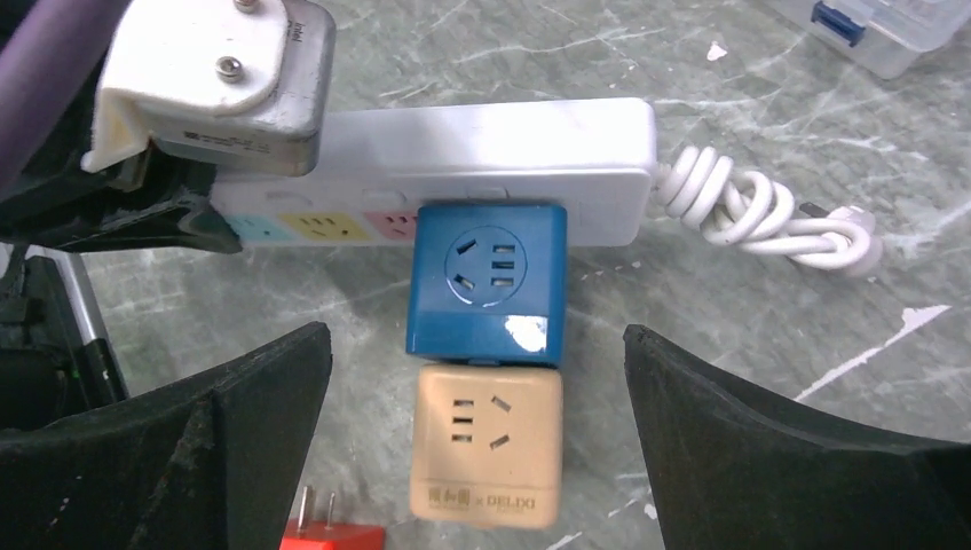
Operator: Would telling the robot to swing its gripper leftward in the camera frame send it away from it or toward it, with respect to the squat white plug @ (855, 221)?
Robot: away from it
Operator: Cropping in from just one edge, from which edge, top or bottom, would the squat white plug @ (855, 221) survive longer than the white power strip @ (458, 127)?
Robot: top
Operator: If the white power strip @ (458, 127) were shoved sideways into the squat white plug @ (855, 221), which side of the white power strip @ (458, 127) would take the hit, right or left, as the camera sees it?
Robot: right
